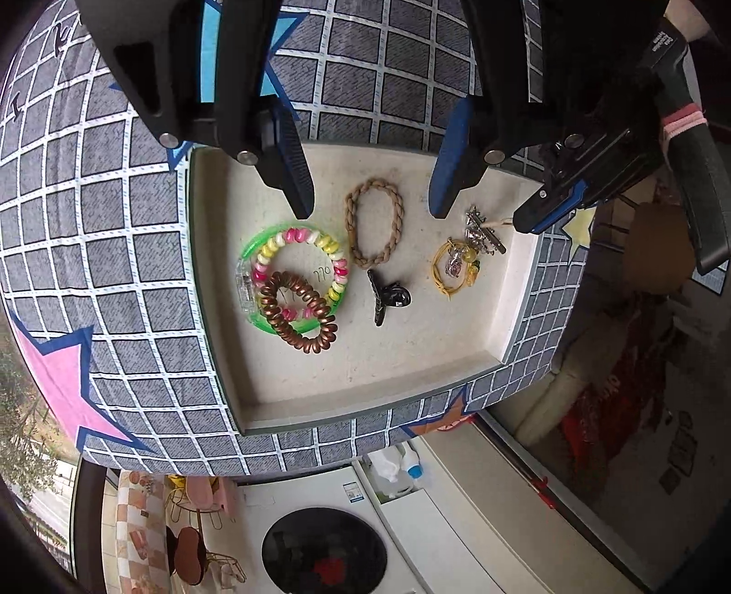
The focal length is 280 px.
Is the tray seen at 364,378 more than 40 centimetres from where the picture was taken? No
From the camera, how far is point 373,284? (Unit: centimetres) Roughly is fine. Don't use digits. Twenty-one centimetres
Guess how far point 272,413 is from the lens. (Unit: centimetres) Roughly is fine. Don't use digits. Twenty-one centimetres
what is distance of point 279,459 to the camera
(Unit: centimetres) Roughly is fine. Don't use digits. Twenty-five centimetres
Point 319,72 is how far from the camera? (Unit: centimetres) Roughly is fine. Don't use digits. Fifteen centimetres
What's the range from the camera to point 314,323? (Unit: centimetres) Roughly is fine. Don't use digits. Nineteen centimetres
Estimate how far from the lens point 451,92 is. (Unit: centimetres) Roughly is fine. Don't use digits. Nineteen centimetres
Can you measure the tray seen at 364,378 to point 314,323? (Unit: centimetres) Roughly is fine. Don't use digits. Nine centimetres
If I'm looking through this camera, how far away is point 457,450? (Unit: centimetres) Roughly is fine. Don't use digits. Ninety-seven centimetres
